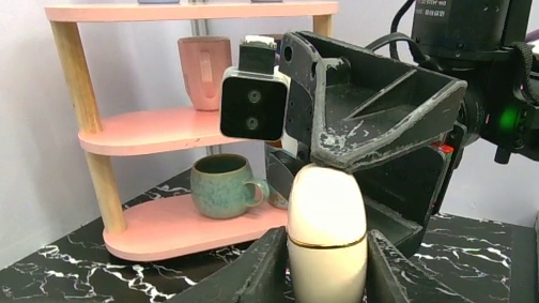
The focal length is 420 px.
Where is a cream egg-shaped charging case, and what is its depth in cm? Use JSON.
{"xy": [325, 210], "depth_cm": 11.4}
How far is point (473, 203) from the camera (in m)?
0.836
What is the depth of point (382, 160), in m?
0.145
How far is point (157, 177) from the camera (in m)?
0.890
